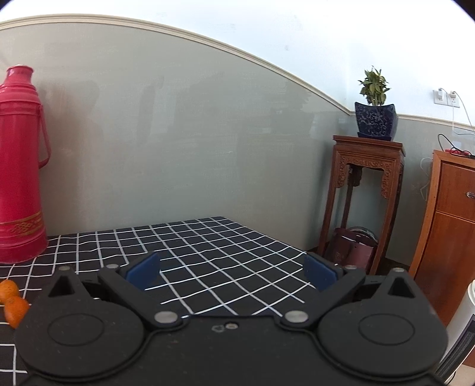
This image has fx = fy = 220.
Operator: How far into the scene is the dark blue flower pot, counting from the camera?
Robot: About 71.8cm.
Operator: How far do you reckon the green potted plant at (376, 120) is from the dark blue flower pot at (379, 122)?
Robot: About 1.6cm.
